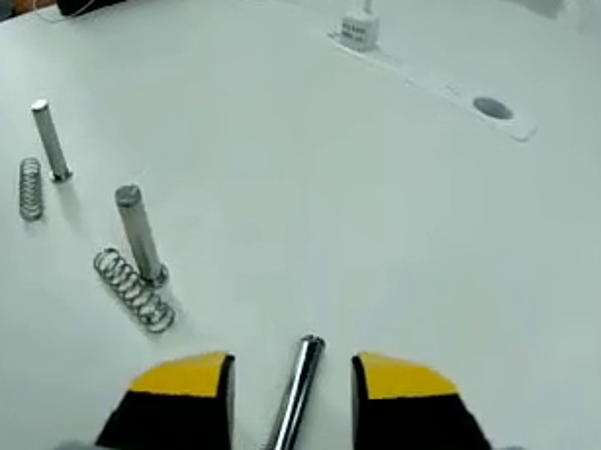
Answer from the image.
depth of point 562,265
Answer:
The depth is 215 millimeters.
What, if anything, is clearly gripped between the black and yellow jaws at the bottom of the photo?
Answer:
Nothing is clearly gripped
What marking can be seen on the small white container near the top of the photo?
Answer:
It has dark printed lettering on its side.
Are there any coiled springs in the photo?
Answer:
Yes, there are
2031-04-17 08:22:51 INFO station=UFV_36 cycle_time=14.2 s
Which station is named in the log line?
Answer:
UFV_36
